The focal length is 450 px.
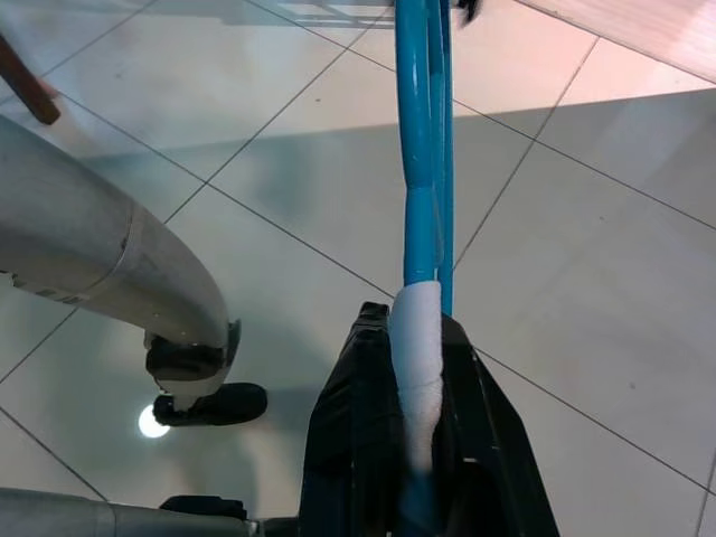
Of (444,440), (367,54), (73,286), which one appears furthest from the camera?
(367,54)

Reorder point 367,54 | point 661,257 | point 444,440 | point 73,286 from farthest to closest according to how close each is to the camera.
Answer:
point 367,54 > point 661,257 > point 73,286 > point 444,440

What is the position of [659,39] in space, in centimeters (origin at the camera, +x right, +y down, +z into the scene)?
(76.9, -57.0, 114.1)

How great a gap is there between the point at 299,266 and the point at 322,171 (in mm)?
223

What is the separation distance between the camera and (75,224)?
287 millimetres

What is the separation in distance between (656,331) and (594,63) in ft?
2.244

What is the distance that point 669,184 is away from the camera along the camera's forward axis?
0.944 meters

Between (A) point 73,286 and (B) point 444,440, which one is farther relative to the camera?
(A) point 73,286

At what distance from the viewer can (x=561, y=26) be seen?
116.8 cm

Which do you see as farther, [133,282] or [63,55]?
[63,55]

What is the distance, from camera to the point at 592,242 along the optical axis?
883 mm

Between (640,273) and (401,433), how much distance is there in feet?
3.146

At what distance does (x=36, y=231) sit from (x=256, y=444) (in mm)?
521

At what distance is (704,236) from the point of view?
89.3cm

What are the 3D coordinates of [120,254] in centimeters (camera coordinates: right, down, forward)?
(-16.8, -0.7, 32.0)

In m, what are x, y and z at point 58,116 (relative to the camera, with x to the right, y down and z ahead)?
(-0.657, -0.324, 0.989)

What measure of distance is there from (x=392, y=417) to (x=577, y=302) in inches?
34.22

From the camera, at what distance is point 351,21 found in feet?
3.826

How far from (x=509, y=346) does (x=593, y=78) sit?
0.721 m

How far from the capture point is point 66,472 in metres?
0.667

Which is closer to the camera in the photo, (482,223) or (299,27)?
(482,223)

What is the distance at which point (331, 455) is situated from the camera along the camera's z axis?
64 mm

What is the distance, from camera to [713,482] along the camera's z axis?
27.66 inches
